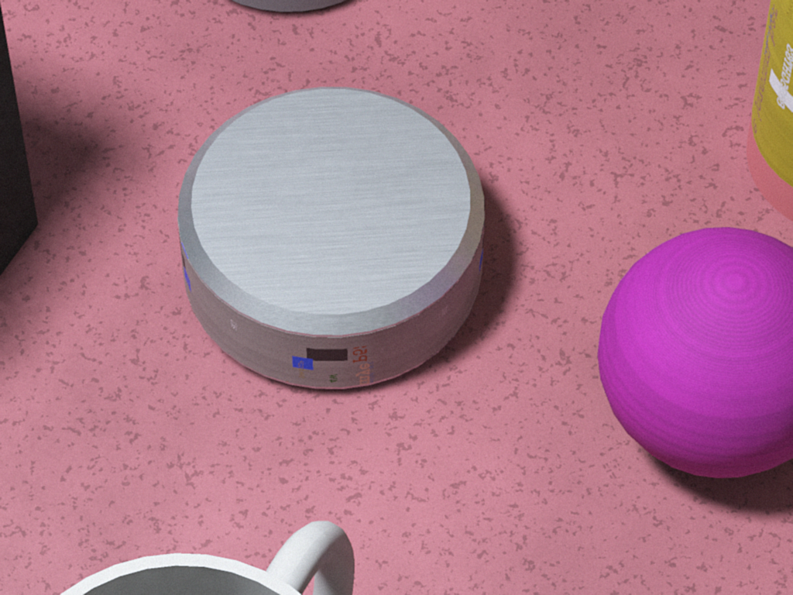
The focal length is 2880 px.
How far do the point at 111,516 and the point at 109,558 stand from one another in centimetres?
1.3

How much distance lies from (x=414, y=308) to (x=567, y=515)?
0.228 feet

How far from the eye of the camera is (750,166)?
84.1cm

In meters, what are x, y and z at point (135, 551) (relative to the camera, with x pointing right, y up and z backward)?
(-0.070, -0.068, -0.771)

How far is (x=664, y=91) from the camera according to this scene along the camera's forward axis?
0.86 meters

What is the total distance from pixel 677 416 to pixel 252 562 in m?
0.12

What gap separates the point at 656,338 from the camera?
29.17 inches

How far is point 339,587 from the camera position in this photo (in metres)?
0.70

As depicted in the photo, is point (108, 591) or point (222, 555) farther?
point (222, 555)

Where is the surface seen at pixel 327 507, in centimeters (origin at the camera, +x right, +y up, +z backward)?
(-1.9, -5.7, -77.9)

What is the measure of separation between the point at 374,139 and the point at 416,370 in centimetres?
6.6

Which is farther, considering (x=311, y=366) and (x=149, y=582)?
(x=311, y=366)

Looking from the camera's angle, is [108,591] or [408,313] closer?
[108,591]

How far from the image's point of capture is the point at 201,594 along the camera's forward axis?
65.7 centimetres

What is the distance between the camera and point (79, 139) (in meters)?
0.85

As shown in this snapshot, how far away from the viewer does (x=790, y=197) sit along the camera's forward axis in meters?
0.82

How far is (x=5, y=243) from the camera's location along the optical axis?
81.2 cm
